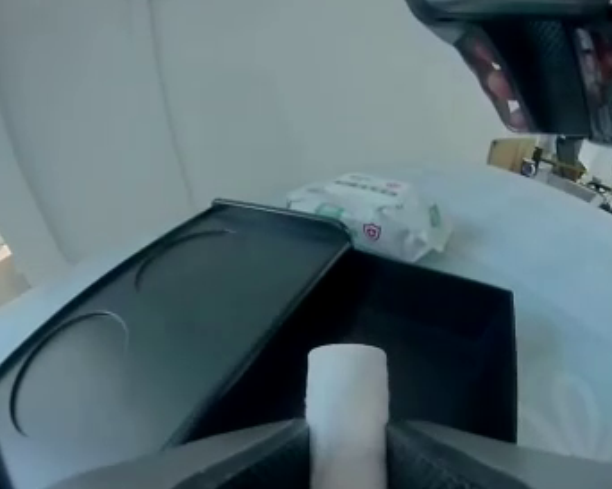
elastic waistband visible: false
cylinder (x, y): [346, 464]
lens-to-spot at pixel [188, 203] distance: 58 cm
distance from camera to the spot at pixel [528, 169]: 112 cm
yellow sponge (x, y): not in this picture
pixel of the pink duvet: not in frame
